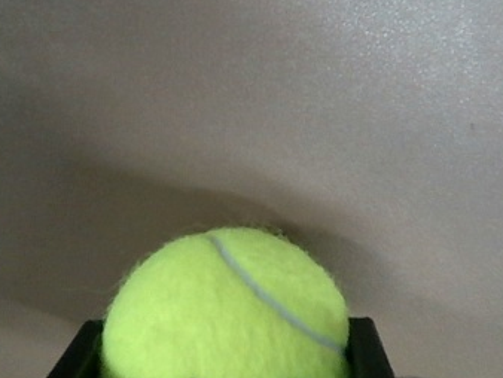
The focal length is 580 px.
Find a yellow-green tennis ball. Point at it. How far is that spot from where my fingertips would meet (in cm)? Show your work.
Where the fingertips would meet: at (229, 344), depth ≈ 16.4 cm
Yellow-green tennis ball: at (225, 369), depth ≈ 12.1 cm
Ahead = object depth - fingertip depth = 12.1 - 16.4 = -4.3 cm
Right of the fingertips ≈ 0.2 cm
Down from the fingertips ≈ -1.0 cm
Straight-line distance = √(ahead² + right² + down²) = √((-4.3)² + 0.2² + (-1.0)²) = 4.4 cm
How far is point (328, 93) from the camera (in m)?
0.160
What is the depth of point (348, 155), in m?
0.165
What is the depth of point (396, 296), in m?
0.179
